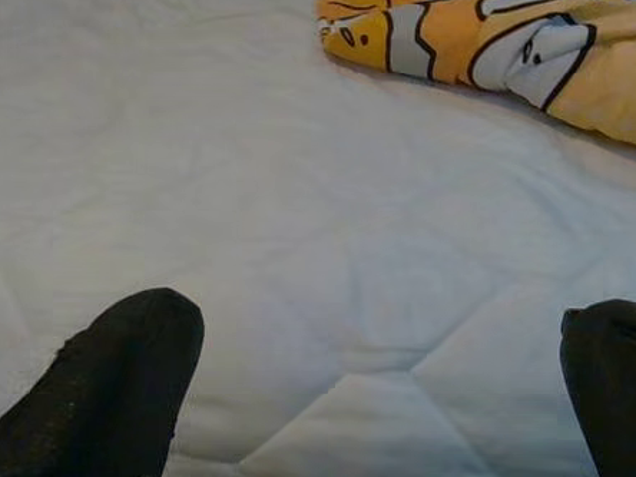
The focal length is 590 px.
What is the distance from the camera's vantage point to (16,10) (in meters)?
0.843

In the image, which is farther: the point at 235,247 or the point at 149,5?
the point at 149,5

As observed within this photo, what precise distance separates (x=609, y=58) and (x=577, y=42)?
0.027 m

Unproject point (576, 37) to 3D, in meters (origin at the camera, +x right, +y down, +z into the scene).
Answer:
(0.190, -0.147, 0.434)

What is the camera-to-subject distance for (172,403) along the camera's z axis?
0.088m

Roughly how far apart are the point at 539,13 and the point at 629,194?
16.4 cm

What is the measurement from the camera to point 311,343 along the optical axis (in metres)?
0.327

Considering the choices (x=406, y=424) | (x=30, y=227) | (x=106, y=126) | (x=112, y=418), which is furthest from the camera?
(x=106, y=126)

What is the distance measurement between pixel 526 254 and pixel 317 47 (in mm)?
382

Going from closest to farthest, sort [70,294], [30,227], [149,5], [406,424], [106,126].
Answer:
[406,424] < [70,294] < [30,227] < [106,126] < [149,5]

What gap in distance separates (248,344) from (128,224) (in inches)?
5.52

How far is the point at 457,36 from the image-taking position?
0.505 metres

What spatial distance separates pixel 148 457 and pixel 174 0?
857 millimetres

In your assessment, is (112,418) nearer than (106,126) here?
Yes

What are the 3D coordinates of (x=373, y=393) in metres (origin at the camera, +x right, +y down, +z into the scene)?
(0.030, 0.085, 0.313)

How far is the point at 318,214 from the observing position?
40.0 centimetres

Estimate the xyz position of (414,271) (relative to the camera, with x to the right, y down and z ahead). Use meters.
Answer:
(0.059, 0.021, 0.353)

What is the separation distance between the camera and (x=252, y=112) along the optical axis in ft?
1.739

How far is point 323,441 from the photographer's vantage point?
30.9 cm

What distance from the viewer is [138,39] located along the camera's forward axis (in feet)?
2.351

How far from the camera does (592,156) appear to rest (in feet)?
1.393

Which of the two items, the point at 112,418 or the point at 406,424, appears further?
the point at 406,424

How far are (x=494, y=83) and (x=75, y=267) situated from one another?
0.354 metres
